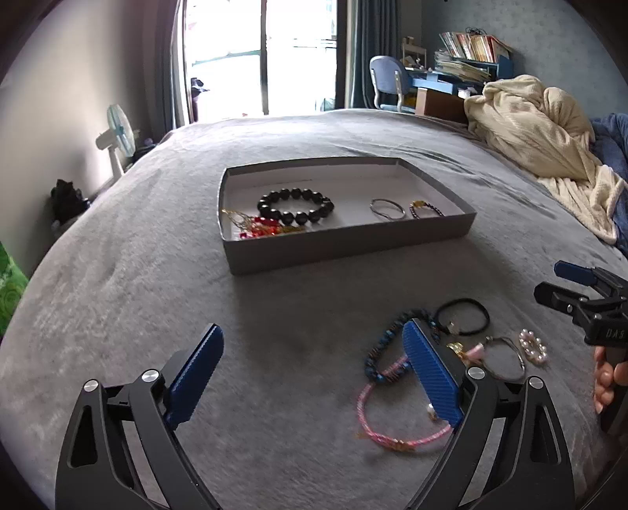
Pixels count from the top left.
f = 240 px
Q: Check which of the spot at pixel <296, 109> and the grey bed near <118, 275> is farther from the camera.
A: I think the spot at pixel <296, 109>.
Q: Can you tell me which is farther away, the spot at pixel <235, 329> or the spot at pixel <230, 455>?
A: The spot at pixel <235, 329>, it's more distant.
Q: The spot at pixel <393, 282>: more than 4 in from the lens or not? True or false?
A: true
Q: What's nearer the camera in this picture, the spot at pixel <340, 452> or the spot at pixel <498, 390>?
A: The nearer one is the spot at pixel <498, 390>.
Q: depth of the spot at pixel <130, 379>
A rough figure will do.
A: Its depth is about 4 in.
